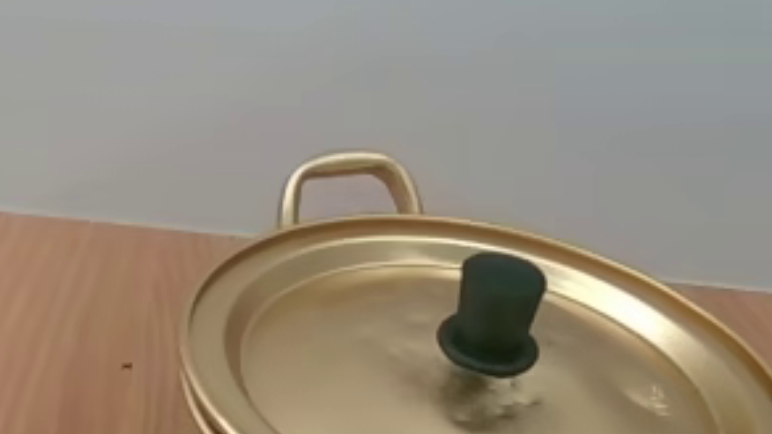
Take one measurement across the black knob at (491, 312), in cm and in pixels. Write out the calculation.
Physical span ≈ 3.2 cm
Endpoints: (484, 374), (498, 256)
Apparent span = √((498 - 484)² + (374 - 256)²) = 119 px
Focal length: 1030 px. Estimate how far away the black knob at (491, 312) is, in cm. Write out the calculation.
Distance = focal length × physical span / apparent span = 1030 × 3.2 / 119 = 27.7 cm
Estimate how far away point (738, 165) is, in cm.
46.5
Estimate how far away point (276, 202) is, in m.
0.49
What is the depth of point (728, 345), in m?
0.31
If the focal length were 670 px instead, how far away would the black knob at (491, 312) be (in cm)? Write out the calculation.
Distance = focal length × physical span / apparent span = 670 × 3.2 / 119 = 18.0 cm
